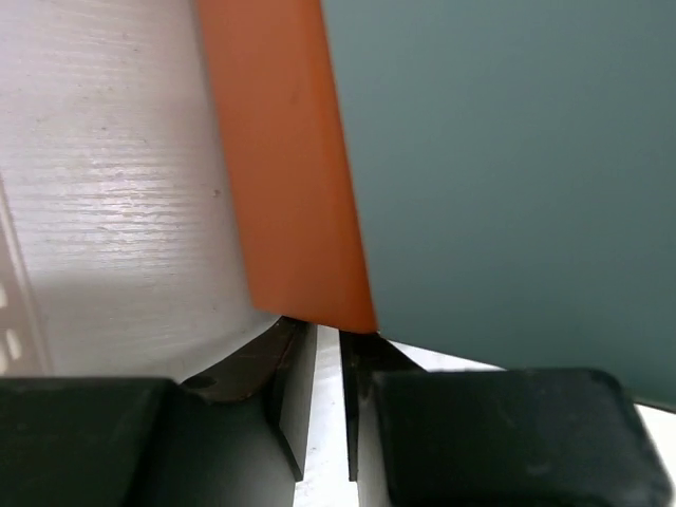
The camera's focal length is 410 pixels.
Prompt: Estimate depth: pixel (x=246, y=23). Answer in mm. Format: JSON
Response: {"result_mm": 98}

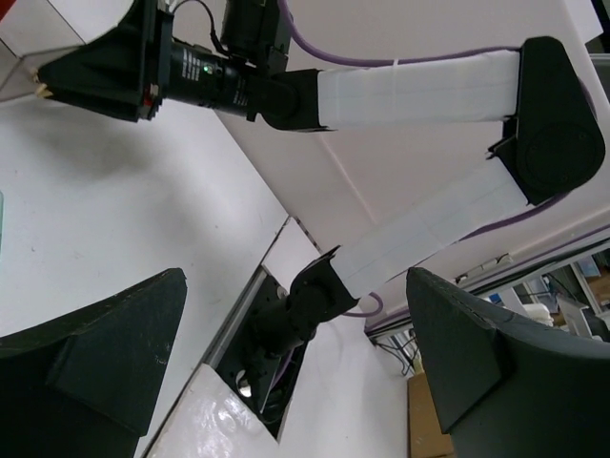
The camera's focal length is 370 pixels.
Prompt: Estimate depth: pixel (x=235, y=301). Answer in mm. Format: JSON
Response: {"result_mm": 475}

